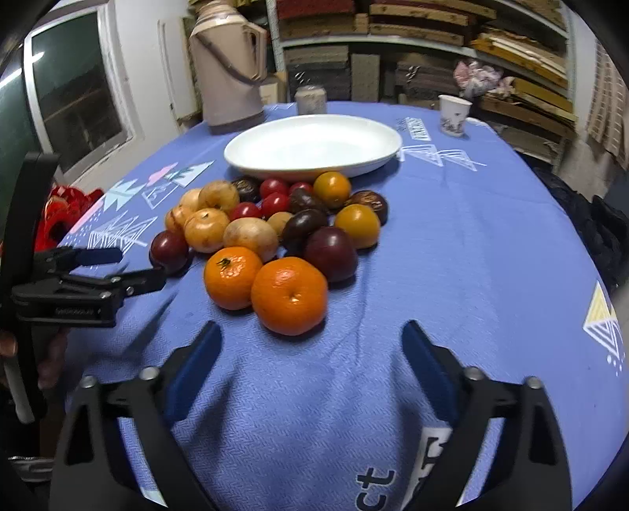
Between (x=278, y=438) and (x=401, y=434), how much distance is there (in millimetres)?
67

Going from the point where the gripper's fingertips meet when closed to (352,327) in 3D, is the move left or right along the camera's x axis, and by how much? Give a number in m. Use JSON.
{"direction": "right", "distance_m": 0.026}

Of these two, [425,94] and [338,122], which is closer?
[338,122]

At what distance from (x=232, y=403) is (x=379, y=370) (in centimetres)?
9.0

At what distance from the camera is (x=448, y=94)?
965mm

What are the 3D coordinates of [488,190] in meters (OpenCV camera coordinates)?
(0.238, -0.092, 0.251)

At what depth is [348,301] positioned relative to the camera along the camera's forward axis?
16.7 cm

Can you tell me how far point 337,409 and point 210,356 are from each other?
2.92 inches

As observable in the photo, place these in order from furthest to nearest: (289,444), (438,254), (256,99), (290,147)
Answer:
(256,99) → (290,147) → (438,254) → (289,444)

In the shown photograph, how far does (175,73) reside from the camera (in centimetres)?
105.7

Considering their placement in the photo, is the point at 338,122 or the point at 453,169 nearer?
the point at 453,169

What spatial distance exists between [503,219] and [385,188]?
0.489 feet

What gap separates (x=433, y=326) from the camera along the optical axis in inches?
5.63

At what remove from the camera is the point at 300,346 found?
147mm

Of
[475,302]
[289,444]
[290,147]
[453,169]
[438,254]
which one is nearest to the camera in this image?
[289,444]

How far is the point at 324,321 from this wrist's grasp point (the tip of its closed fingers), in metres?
0.030

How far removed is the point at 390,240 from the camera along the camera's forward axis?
204 millimetres

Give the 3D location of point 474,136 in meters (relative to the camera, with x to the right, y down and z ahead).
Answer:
(0.373, -0.278, 0.404)

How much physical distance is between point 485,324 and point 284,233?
0.167 metres

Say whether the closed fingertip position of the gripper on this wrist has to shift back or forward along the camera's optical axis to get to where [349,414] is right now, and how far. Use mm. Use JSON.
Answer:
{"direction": "back", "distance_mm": 18}

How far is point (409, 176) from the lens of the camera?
11.12 inches

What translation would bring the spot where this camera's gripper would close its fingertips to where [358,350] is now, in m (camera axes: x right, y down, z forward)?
(0.028, 0.020, 0.009)

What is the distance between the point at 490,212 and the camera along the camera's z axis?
0.220m

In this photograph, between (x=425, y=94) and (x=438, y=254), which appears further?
(x=425, y=94)

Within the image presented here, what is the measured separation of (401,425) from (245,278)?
0.427 ft

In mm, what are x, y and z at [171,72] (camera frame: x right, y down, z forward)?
(-918, -1221, 1027)

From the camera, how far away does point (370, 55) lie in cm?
98.2
